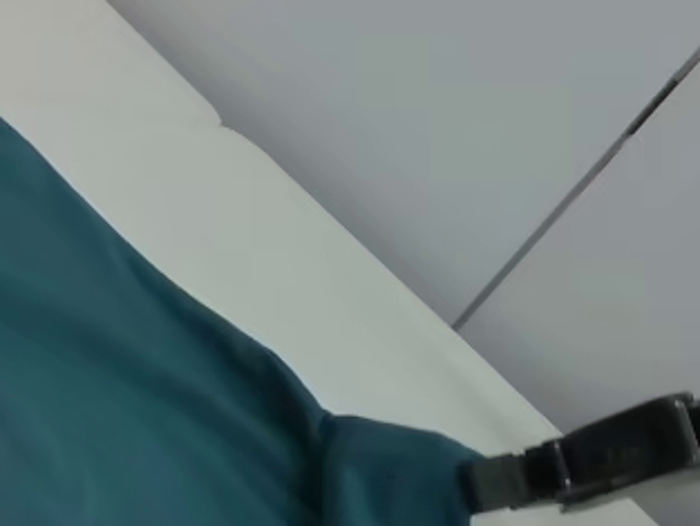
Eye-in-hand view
What distance separates the spot at column 356, row 518 from the camera in inches? Number only.

19.3

Nearer to camera: the spot at column 396, row 204, or the spot at column 43, row 341?

spot at column 43, row 341

I'd like the distance from the camera to the spot at column 298, row 57. Measure in inches. Number only.

37.0

